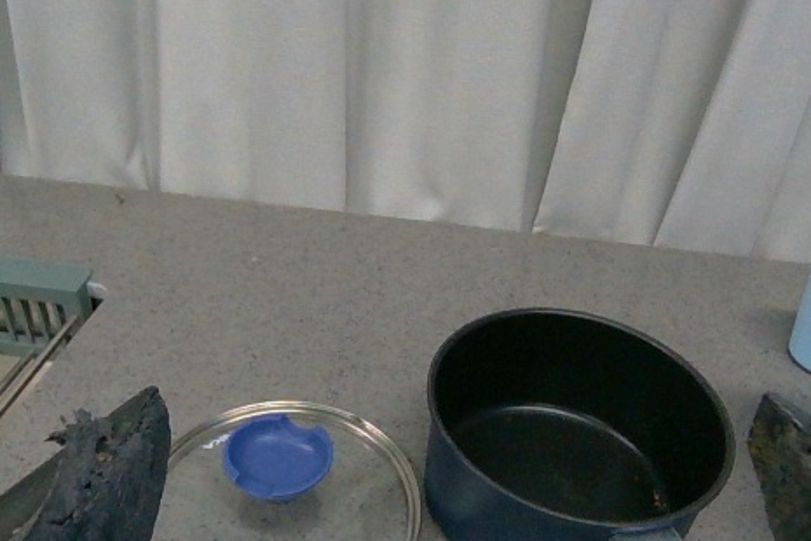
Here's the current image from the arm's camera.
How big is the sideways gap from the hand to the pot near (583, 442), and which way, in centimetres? Right: 12.1 centimetres.
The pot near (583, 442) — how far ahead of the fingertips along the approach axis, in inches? About 10.8 inches.
